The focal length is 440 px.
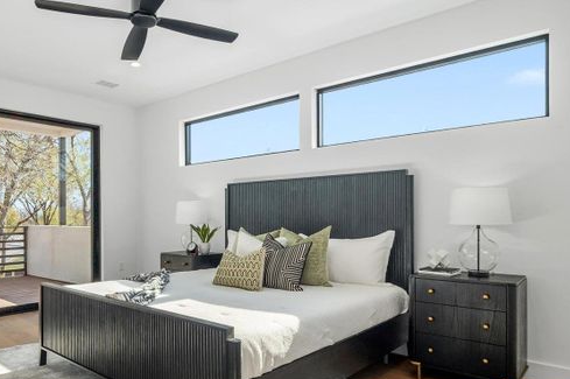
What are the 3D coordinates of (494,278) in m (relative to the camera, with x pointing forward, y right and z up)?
(3.23, 1.37, -0.61)

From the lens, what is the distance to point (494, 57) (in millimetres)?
3763

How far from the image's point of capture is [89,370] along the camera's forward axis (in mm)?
2774

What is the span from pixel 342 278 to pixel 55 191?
3.70 metres

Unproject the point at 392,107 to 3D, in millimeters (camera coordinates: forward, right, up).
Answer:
(4175, 891, 699)

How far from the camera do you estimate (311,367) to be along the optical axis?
2434mm

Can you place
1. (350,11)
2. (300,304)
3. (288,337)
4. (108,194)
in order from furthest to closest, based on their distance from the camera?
(108,194), (350,11), (300,304), (288,337)

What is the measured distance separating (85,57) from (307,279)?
305 cm

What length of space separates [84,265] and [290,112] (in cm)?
334

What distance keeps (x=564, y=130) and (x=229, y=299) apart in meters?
2.50

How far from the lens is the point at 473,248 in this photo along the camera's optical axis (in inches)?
142

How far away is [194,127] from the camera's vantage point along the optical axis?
5.83 m

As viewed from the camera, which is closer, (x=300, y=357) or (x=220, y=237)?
(x=300, y=357)

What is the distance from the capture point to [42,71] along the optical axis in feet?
15.1

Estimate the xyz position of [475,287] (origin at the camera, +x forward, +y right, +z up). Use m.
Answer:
(3.11, 1.20, -0.65)

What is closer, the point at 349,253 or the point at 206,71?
the point at 349,253

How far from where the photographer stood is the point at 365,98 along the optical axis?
14.2 ft

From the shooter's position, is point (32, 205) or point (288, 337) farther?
point (32, 205)

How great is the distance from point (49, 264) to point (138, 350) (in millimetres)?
3517

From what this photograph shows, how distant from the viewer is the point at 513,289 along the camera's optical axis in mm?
2993

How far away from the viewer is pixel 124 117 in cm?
613

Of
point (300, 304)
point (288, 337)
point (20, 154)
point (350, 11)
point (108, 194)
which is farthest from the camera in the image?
point (108, 194)

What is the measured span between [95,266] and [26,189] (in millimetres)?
1352
